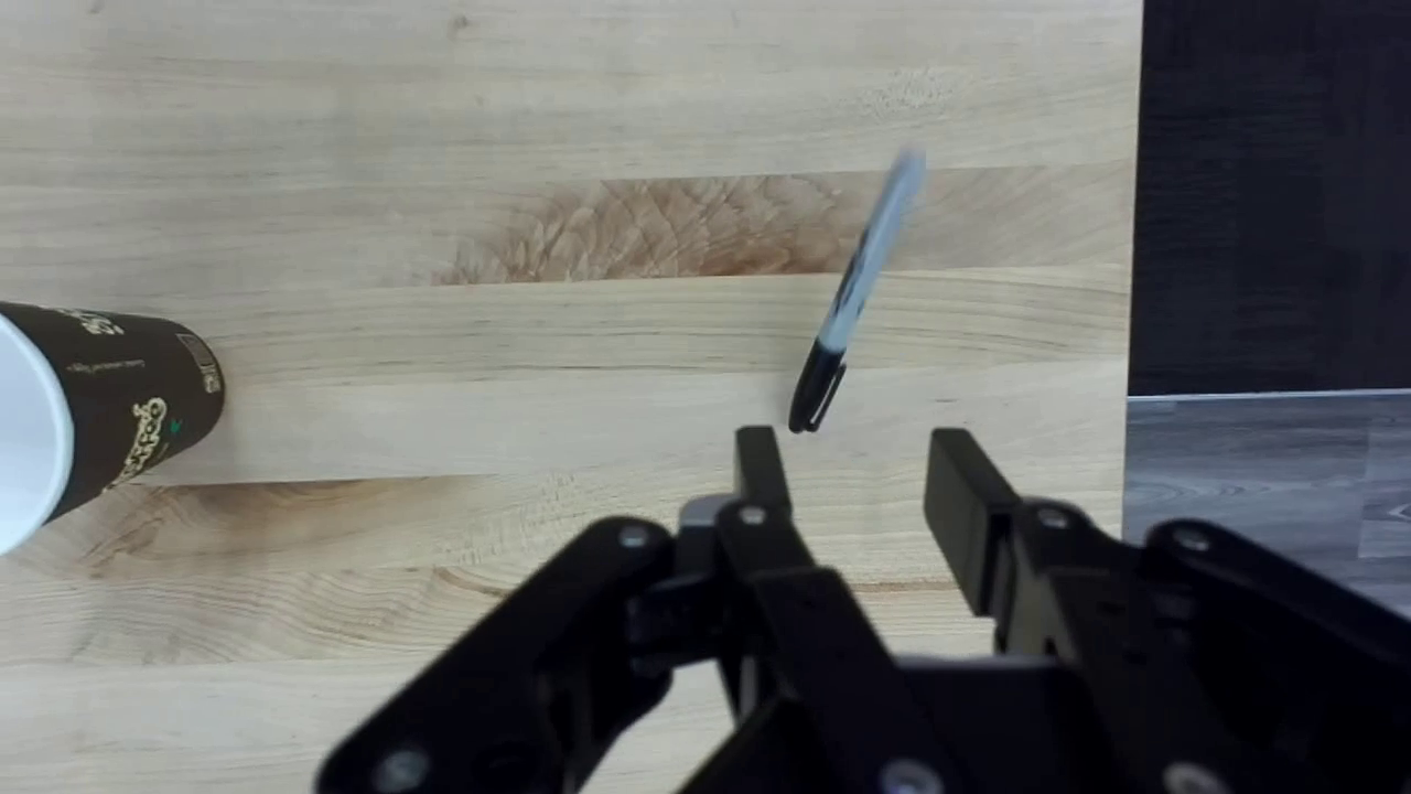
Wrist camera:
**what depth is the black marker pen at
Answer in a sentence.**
The black marker pen appears at a camera distance of 14.0 inches.

